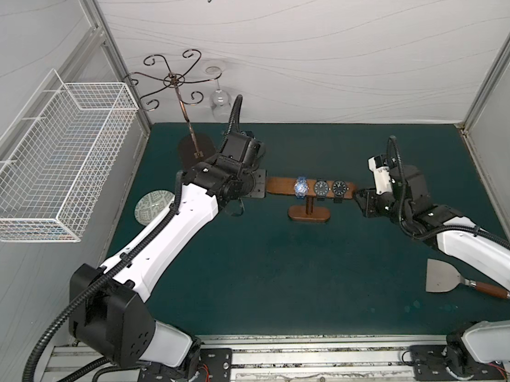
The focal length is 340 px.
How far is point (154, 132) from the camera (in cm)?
123.1
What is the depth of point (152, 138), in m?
1.203
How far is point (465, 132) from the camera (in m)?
1.262
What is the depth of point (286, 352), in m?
0.777
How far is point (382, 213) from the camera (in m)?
0.765
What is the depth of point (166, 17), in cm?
93.8
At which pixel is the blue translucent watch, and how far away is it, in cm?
(301, 188), 87.0 cm
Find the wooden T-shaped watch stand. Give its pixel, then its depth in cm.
(274, 185), 89.2 cm
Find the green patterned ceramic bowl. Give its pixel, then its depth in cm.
(150, 204), 99.2 cm
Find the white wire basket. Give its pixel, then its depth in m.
(48, 173), 0.702 m
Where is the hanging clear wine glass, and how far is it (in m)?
(221, 101), 0.992 m
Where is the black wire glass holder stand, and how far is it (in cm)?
(196, 149), 111.3 cm
